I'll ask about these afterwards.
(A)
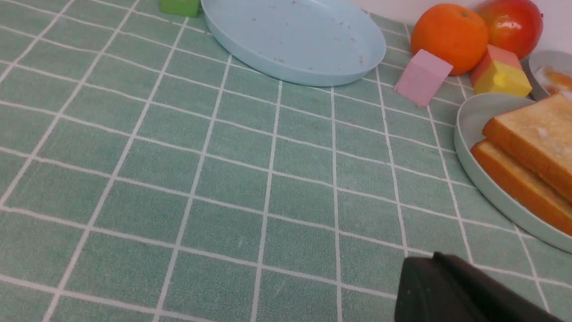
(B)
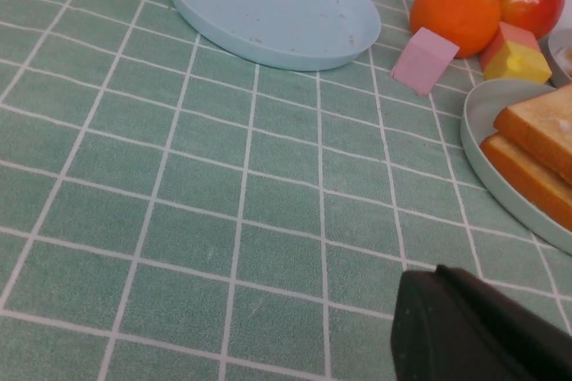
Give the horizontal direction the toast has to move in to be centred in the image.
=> left
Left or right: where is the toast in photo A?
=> right
